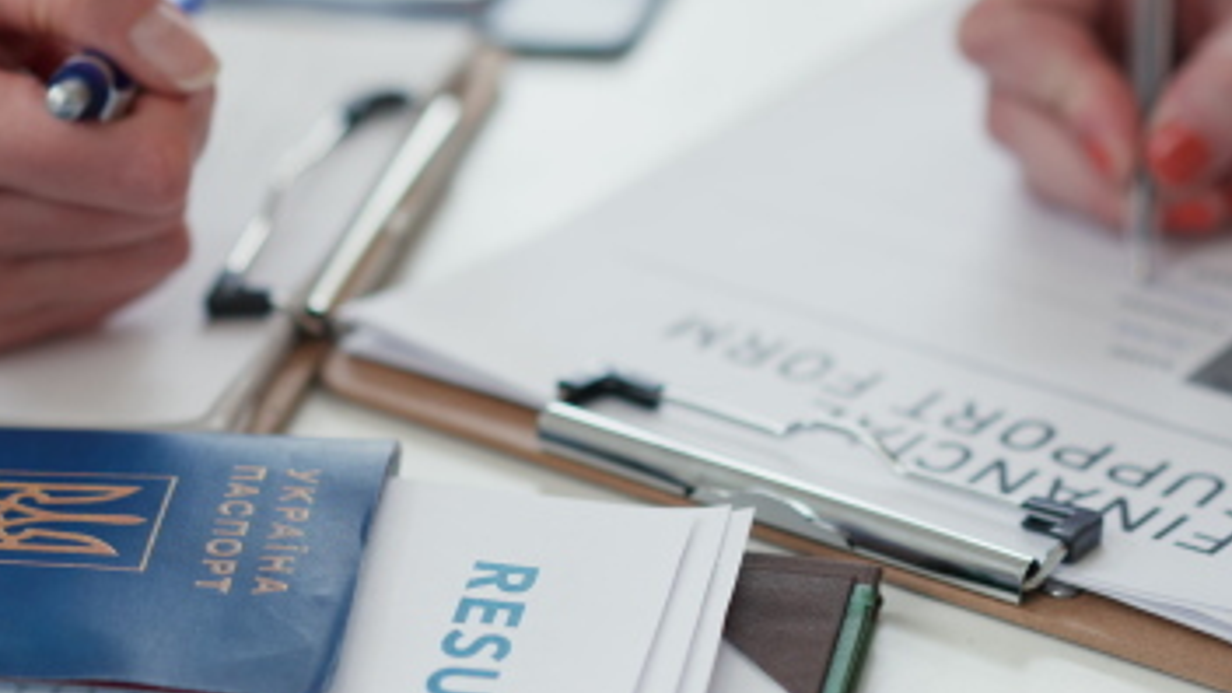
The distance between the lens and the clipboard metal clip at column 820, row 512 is 510 mm.
